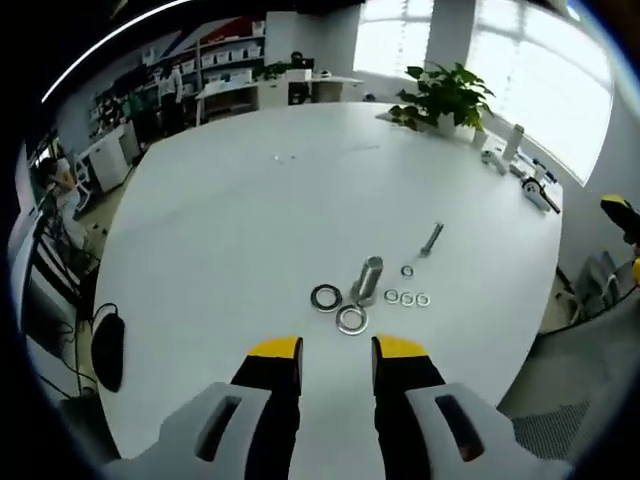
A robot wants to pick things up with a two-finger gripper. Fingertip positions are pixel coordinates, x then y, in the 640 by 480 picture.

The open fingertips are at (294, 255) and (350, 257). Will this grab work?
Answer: No

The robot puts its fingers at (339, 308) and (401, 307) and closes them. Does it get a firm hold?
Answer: No

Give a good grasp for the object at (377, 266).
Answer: [[349, 273], [386, 286]]

